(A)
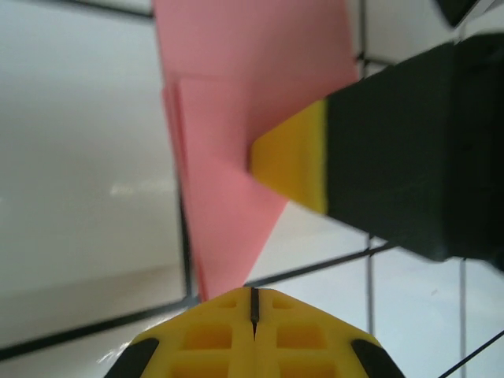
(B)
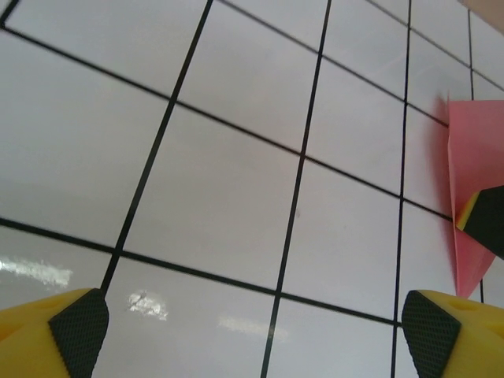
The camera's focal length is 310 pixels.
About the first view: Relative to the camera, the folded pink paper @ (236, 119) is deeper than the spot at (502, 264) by 3.7 centimetres.
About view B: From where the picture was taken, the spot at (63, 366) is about 7.5 centimetres away.
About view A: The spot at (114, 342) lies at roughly 10.1 centimetres from the camera.
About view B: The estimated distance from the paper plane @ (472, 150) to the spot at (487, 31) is 21.5 centimetres.
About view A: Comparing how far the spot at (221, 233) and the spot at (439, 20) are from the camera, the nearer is the spot at (221, 233).
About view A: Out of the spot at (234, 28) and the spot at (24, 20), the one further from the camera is the spot at (234, 28).
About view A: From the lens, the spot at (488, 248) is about 8.1 centimetres away.
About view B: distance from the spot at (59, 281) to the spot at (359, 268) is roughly 19.0 centimetres
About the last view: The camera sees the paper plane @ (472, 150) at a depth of 30.5 centimetres.
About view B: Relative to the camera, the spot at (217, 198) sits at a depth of 19.7 centimetres.
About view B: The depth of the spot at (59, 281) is 15.3 centimetres.
